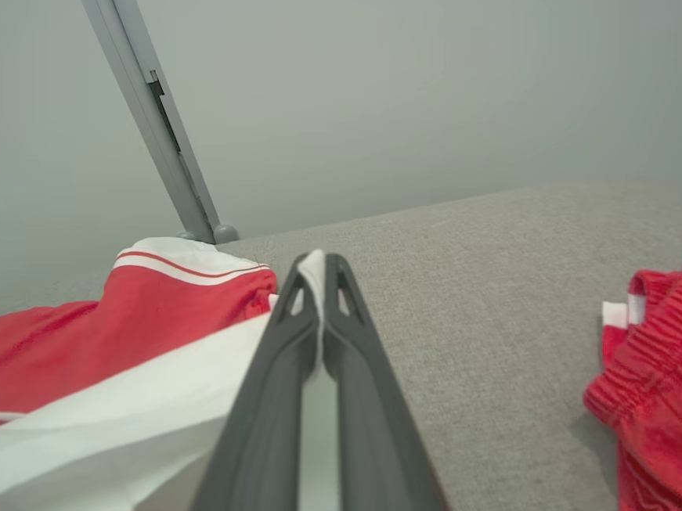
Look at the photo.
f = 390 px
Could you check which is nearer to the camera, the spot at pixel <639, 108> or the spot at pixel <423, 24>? the spot at pixel <423, 24>
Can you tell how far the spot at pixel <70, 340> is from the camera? 257 millimetres
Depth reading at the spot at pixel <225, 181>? 620 millimetres
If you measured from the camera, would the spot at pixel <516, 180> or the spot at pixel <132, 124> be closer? the spot at pixel <132, 124>
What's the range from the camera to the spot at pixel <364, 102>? 565 millimetres
